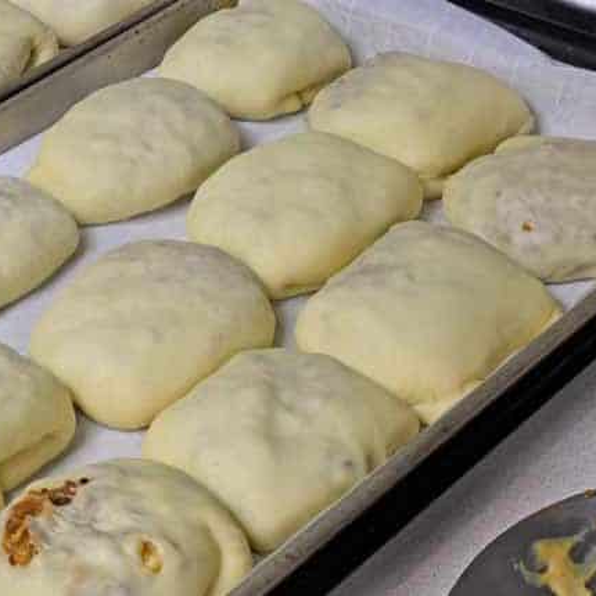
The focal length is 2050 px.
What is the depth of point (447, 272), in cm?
82.3
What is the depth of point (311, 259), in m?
0.856
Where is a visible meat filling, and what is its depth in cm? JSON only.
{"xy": [28, 510], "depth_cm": 72.4}
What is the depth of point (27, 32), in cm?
101.2
